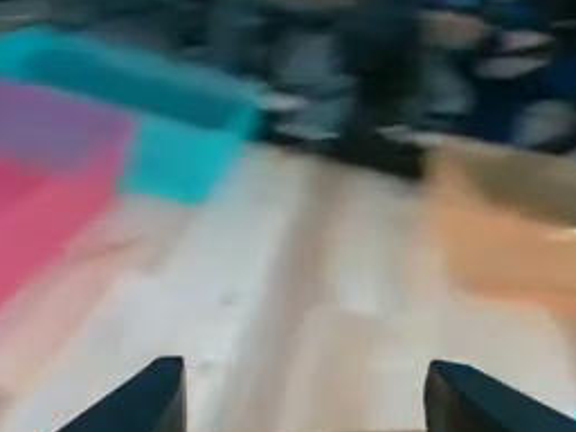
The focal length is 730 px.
Given the spot at (547, 208) and the spot at (271, 37), return the one closer to the camera. Answer in a sentence. -> The nearer one is the spot at (547, 208).
Next: the spot at (248, 428) or the spot at (511, 124), which is closer to the camera? Tell me briefly. -> Closer: the spot at (248, 428)
How far back from the lens is the spot at (498, 50) (metres)? Tell me briefly. -> Depth: 2.25m.
